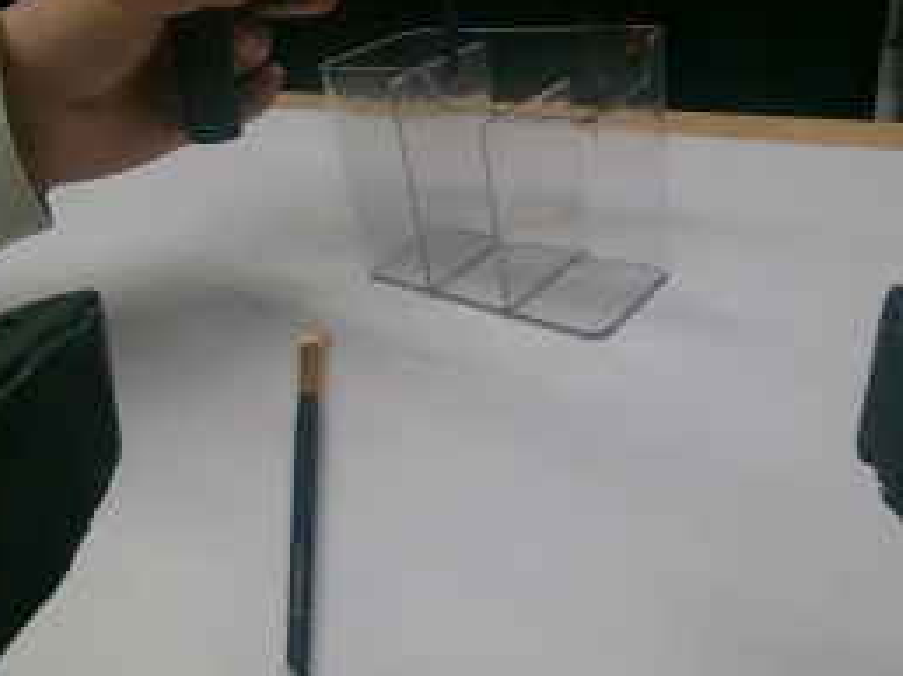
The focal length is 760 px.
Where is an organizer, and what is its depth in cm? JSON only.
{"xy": [495, 120], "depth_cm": 26.7}
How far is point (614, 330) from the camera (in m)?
0.290
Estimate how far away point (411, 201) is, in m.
0.318
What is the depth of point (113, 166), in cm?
32.7
